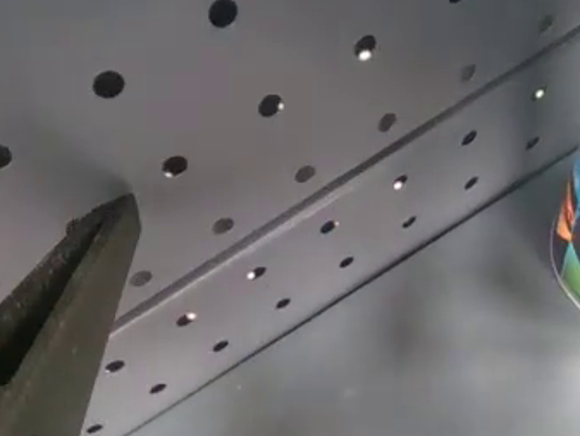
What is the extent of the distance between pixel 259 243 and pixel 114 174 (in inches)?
1.88

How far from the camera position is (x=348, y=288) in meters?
0.19

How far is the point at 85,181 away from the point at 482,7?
0.10 m

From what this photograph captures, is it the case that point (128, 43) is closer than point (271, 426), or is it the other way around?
point (128, 43)

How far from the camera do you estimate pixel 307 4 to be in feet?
0.36

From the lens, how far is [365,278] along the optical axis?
19.2cm

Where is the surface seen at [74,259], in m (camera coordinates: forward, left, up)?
(0.103, 0.039, -0.008)

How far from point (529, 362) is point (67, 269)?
13.8cm

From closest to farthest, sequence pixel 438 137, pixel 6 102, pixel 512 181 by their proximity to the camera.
pixel 6 102 < pixel 438 137 < pixel 512 181

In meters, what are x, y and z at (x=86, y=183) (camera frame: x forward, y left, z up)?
(0.116, 0.041, 0.007)

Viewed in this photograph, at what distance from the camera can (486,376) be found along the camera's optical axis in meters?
0.17

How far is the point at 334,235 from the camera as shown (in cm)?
16.5

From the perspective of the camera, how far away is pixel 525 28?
140 mm

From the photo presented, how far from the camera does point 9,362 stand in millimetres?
84

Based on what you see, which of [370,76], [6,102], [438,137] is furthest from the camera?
[438,137]

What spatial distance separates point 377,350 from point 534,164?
0.269 feet

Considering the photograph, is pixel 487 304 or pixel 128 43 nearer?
pixel 128 43

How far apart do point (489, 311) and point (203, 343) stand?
92 mm

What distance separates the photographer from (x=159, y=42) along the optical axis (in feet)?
0.34

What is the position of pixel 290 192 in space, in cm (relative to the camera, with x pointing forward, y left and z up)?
(14.4, 0.0, 0.6)

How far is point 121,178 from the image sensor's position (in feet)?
0.39

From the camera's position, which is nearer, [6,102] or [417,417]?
[6,102]

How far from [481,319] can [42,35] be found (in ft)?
0.48
